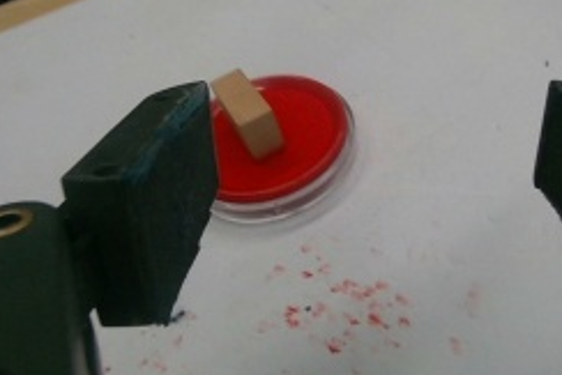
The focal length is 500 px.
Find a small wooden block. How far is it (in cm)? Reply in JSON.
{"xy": [247, 111], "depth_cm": 19.9}
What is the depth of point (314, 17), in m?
0.31
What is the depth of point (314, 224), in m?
0.20
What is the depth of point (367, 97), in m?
0.25
